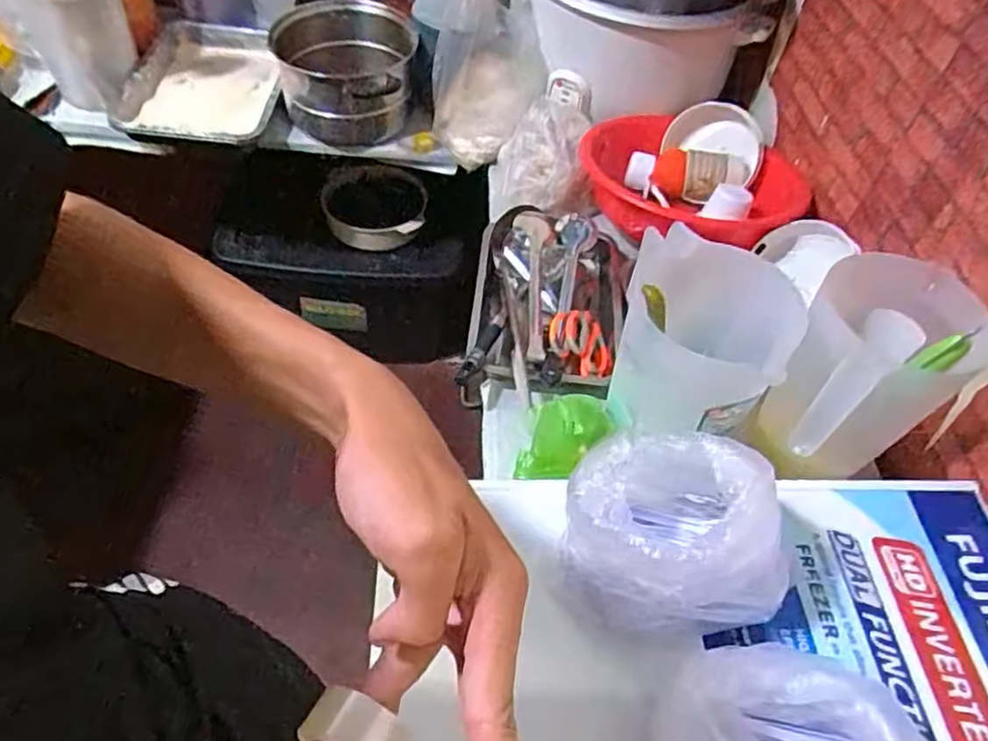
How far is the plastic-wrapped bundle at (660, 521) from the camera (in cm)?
55.2
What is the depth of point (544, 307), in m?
0.894
